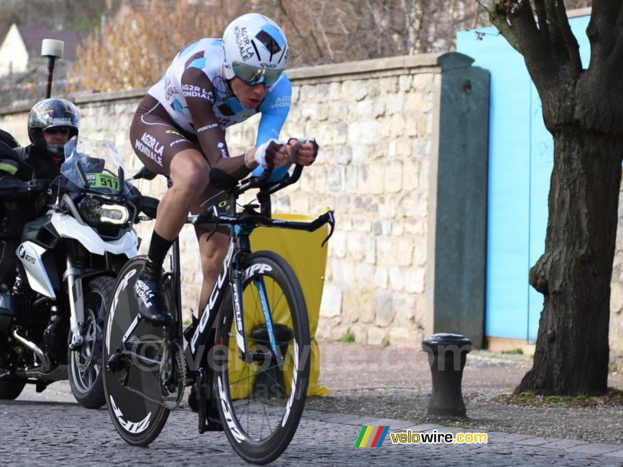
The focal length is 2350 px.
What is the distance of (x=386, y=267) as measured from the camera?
23455 millimetres

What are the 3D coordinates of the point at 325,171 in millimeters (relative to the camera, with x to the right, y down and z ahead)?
(151, -649, 24750)

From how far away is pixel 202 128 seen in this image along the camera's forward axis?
33.3ft

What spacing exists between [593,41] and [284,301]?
6430 millimetres

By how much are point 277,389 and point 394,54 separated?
31674 millimetres

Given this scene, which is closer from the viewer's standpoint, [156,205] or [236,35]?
[236,35]

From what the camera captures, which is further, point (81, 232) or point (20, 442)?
point (81, 232)

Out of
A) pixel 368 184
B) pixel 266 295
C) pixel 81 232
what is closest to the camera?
pixel 266 295

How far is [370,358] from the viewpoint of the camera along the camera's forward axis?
21.5 metres

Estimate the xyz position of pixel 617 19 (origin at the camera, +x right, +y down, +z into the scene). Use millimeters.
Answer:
(1957, -1370, 15028)

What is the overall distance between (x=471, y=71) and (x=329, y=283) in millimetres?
3089

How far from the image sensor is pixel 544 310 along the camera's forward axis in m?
15.7

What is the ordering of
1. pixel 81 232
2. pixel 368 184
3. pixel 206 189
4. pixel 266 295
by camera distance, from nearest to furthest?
pixel 266 295
pixel 206 189
pixel 81 232
pixel 368 184

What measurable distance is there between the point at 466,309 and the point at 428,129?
178cm

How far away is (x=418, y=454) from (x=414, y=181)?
471 inches

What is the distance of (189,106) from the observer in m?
10.3

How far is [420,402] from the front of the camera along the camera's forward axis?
1545 cm

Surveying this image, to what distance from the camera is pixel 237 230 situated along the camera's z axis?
9.95 metres

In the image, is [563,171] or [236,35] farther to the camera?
[563,171]

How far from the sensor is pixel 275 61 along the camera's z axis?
998 cm

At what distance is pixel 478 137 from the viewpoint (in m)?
22.9

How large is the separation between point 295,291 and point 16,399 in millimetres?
7412

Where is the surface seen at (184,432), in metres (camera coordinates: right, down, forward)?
(-0.66, 1.03, 12.19)
